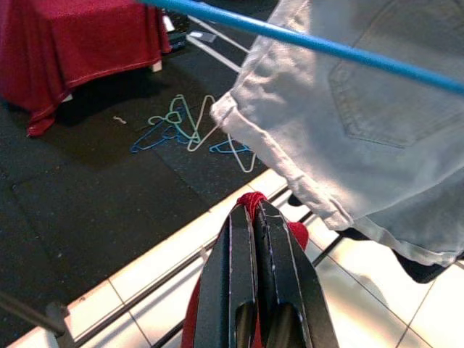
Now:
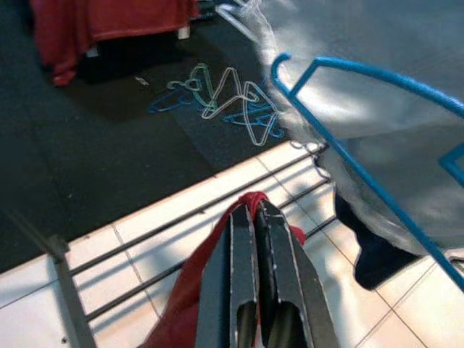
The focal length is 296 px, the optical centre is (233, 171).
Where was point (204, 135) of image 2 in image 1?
[193, 169]
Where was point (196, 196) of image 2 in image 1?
[193, 235]
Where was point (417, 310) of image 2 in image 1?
[434, 323]
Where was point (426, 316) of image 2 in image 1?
[444, 328]
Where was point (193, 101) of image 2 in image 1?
[176, 134]
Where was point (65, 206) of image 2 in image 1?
[56, 268]
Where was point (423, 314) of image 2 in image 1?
[440, 326]
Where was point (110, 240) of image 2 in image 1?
[110, 298]
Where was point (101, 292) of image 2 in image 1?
out of view
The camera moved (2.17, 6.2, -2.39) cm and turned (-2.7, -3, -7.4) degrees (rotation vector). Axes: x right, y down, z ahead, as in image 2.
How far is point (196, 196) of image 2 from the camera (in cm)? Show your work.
In image 1: (193, 235)
Lens distortion: small
With the camera's turn undone = (193, 235) rotated by (2.7, 3, 7.4) degrees = (202, 216)
Parallax in y = 216 - 196 = 20 px
Pixels from centre = 216 - 171 = 45 px
Depth = (focal length * move down - pixels from centre * move ahead) / parallax = (296 * 6.2 - 45 * (-2.39)) / 20 = (1835.2 - (-107.55)) / 20 = 1942.75 / 20 = 97.1 cm
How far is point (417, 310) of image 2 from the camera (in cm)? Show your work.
In image 1: (434, 323)
Lens distortion: small
With the camera's turn undone = (434, 323) rotated by (2.7, 3, 7.4) degrees = (431, 336)
Parallax in y = 336 - 310 = 26 px
Pixels from centre = 336 - 171 = 165 px
Depth = (focal length * move down - pixels from centre * move ahead) / parallax = (296 * 6.2 - 165 * (-2.39)) / 26 = (1835.2 - (-394.35)) / 26 = 2229.55 / 26 = 85.8 cm
